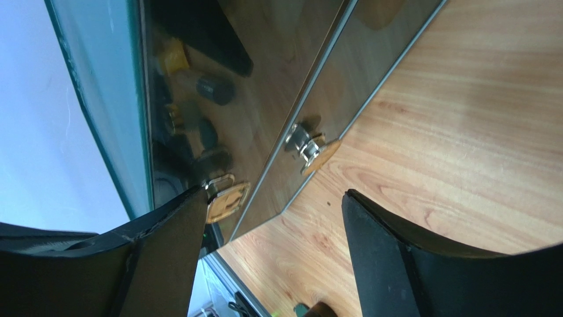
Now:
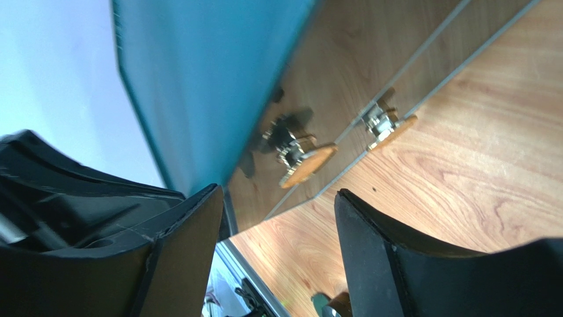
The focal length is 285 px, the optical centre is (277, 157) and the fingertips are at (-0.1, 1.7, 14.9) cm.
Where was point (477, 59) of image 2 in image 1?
[388, 81]
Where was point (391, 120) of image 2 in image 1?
[318, 145]
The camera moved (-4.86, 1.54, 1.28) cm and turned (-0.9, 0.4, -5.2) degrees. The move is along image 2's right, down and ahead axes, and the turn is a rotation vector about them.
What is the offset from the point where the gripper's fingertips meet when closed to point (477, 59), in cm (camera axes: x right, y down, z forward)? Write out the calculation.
Match in image 1: (388, 81)
Lens distortion: small
Without the rotation = (388, 81) rotated by (0.9, -0.4, 5.2) degrees = (393, 87)
Parallax in x = 393 - 477 = -84 px
Pixels from centre = 393 - 277 = 116 px
Depth = (focal length * move right - pixels from centre * move ahead) / parallax = (285 * (-4.86) - 116 * 1.28) / (-84) = (-1385.1 - 148.48) / (-84) = -1533.58 / (-84) = 18.3 cm
Right of the camera ~ 13.0 cm
Down from the camera ~ -6.4 cm
From the fingertips = (right, down, depth) - fingertips = (13.0, -6.4, 18.3) - (-0.1, 1.7, 14.9) = (13.1, -8.1, 3.4) cm
If I closed now, would that point be between the fingertips? no
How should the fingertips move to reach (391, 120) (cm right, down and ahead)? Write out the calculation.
Match in image 1: (318, 145)
Lens distortion: small
Without the rotation = (318, 145) rotated by (0.9, -0.4, 5.2) degrees = (317, 144)
Parallax in x = 317 - 391 = -74 px
Pixels from centre = 317 - 277 = 40 px
Depth = (focal length * move right - pixels from centre * move ahead) / parallax = (285 * (-4.86) - 40 * 1.28) / (-74) = (-1385.1 - 51.2) / (-74) = -1436.3 / (-74) = 19.4 cm
Right of the camera = (x - centre x) * depth / focal length = (391 - 277) * 19.4 / 285 = 7.8 cm
Down from the camera = (y - centre y) * depth / focal length = (120 - 157) * 19.4 / 285 = -2.5 cm
From the fingertips = (right, down, depth) - fingertips = (7.8, -2.5, 19.4) - (-0.1, 1.7, 14.9) = (7.9, -4.2, 4.5) cm
If I closed now, would that point be between the fingertips? no
